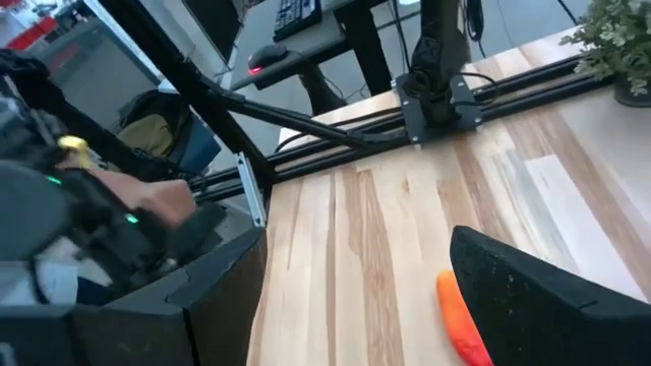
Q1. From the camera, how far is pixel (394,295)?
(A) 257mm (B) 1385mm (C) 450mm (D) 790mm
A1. (C) 450mm

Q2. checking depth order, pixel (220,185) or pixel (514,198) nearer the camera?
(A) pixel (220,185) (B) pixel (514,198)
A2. (B) pixel (514,198)

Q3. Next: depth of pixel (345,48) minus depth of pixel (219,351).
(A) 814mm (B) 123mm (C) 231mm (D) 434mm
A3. (A) 814mm

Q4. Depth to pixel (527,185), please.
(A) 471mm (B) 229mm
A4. (A) 471mm

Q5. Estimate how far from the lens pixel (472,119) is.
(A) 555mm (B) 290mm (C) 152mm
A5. (A) 555mm

